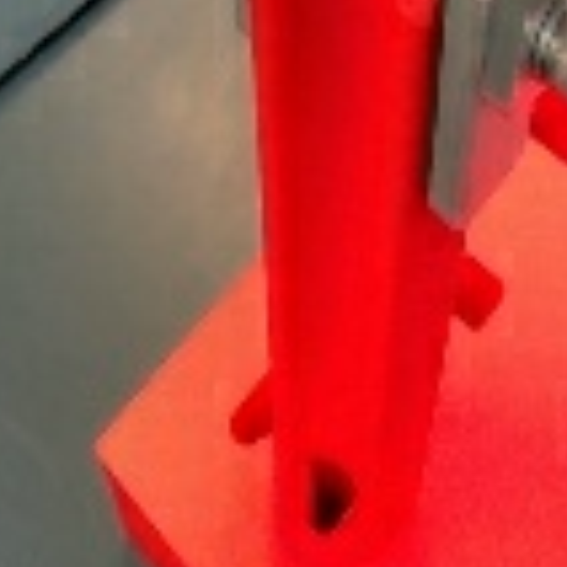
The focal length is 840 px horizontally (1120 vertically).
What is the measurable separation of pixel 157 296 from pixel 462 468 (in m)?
0.14

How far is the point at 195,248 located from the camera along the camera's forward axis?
33.9cm

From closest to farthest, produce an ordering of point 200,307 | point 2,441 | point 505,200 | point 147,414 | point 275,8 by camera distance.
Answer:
point 275,8 → point 147,414 → point 505,200 → point 2,441 → point 200,307

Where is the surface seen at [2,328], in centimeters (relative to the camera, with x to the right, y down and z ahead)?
(-10.7, 1.3, 32.7)

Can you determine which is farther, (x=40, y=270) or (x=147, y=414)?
(x=40, y=270)

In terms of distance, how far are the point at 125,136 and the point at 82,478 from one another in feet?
0.40

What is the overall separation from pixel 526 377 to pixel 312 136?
0.14 metres

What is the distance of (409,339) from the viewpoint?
6.25 inches

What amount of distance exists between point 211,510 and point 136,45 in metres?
0.20

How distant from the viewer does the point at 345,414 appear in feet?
0.58

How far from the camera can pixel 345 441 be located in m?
0.18

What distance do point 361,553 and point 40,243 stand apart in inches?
7.00

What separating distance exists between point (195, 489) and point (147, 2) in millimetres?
220

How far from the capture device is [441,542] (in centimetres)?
23.2

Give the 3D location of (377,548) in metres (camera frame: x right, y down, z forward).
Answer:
(0.026, 0.055, 0.231)

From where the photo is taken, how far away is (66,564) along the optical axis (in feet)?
0.94

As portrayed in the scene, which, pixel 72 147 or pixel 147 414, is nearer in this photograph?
pixel 147 414

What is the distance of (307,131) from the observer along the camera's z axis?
140 mm

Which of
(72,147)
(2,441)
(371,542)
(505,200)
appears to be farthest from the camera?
(72,147)

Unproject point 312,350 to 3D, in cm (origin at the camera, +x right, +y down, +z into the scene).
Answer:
(0.6, 1.0, 17.2)

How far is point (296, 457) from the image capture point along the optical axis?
0.21 meters

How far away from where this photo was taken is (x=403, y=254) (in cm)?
13.9

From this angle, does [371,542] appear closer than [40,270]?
Yes
